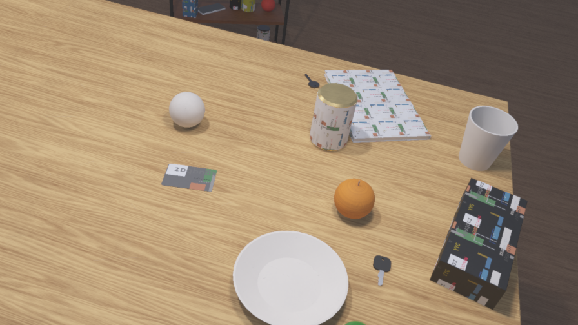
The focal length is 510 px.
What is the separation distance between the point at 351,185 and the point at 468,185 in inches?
8.27

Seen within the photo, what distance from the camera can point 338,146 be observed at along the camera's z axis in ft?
3.18

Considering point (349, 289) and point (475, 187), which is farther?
point (475, 187)

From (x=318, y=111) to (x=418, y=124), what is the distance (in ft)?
0.81

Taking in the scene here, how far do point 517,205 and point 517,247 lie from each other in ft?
4.62

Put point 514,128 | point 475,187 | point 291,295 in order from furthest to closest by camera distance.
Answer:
point 514,128
point 475,187
point 291,295

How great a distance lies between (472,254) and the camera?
2.500ft

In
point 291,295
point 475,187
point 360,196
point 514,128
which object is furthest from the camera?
point 514,128

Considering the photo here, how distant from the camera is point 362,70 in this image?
3.888ft

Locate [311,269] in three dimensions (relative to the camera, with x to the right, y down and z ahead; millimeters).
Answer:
(34, 160, 767)

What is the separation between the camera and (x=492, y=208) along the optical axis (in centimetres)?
83.9

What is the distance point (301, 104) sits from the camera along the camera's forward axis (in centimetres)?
107.9

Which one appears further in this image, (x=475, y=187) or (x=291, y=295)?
(x=475, y=187)

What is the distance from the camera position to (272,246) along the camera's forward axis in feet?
2.55

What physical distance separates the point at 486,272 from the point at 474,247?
0.145 feet

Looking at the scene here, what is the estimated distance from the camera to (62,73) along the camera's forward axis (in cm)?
106.3

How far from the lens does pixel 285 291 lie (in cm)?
73.3

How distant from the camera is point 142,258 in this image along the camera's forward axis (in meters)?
0.75

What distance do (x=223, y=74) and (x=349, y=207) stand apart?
1.550ft

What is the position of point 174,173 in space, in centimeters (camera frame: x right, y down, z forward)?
(-19.8, 1.9, 88.5)

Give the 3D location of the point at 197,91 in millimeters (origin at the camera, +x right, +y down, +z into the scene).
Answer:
(-191, -149, 1071)

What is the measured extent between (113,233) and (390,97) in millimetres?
646
